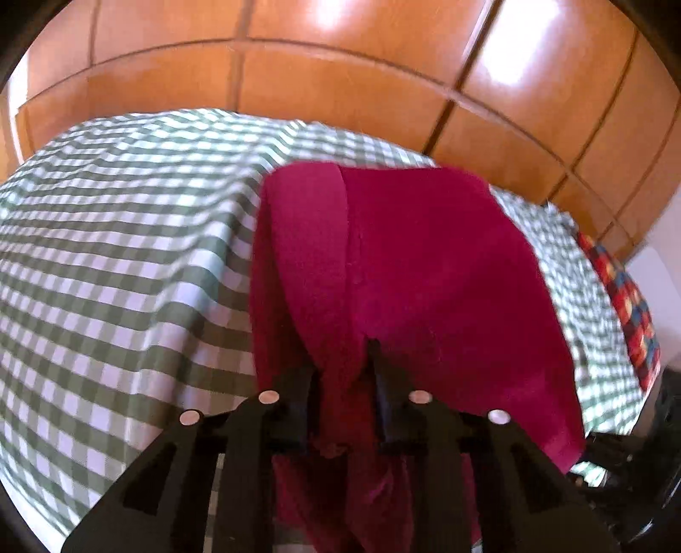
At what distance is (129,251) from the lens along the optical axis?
0.550ft

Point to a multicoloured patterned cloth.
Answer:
(626, 306)

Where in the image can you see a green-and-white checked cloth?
(128, 255)

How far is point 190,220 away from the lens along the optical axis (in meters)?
0.20

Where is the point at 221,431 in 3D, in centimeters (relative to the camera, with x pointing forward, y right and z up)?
(6.4, -3.6, -4.4)

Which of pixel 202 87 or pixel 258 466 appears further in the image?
pixel 202 87

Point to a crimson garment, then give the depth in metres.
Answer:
(426,264), 0.158 metres

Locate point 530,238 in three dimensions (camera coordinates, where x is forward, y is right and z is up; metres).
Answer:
(0.363, 0.332, 0.082)

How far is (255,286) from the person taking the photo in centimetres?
13.4

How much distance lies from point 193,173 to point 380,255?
0.767ft

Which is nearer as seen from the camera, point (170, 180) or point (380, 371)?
point (380, 371)

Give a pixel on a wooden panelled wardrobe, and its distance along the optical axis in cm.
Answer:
(341, 77), 34.9 cm

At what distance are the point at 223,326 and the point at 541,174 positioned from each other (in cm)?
71.5

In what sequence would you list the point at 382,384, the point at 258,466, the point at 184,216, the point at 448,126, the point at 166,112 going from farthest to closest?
the point at 448,126 → the point at 166,112 → the point at 184,216 → the point at 382,384 → the point at 258,466

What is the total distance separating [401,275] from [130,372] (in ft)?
0.59

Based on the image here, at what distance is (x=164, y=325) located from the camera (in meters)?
0.12

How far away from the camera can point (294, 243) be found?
134 millimetres

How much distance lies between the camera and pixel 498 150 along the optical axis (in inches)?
17.15

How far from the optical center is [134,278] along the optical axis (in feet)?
0.51

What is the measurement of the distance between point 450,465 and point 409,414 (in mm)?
24

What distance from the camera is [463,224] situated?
0.18 metres
